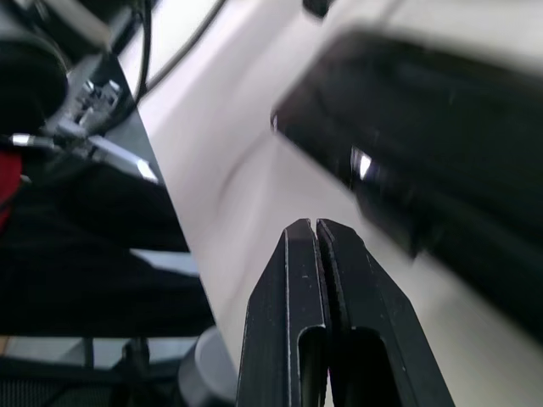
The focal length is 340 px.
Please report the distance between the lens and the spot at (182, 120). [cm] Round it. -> 32 cm.
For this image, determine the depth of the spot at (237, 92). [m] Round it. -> Roughly 0.27 m from the viewpoint.
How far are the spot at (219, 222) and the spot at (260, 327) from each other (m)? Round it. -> About 0.17 m, straight-line.
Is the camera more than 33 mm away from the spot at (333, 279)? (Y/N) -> Y.
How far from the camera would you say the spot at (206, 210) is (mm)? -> Roughly 240 mm.
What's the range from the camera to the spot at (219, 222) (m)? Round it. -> Somewhere near 0.23 m.
